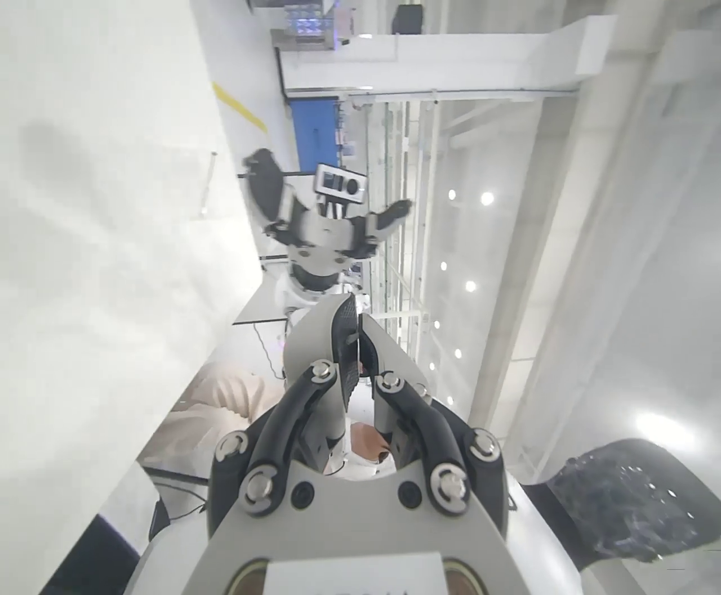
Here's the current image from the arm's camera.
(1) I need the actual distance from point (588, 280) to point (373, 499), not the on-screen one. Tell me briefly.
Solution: Taking depth into account, point (588, 280) and point (373, 499) are 10.8 feet apart.
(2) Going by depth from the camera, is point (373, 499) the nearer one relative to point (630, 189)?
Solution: Yes
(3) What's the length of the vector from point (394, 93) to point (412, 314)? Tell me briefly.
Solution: Going straight from point (394, 93) to point (412, 314) covers 10.8 feet.
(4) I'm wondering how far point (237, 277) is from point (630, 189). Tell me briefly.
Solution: Measured in 3D, the distance from point (630, 189) to point (237, 277) is 10.0 feet.
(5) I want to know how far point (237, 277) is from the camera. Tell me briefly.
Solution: In camera coordinates, point (237, 277) has a depth of 1.8 feet.
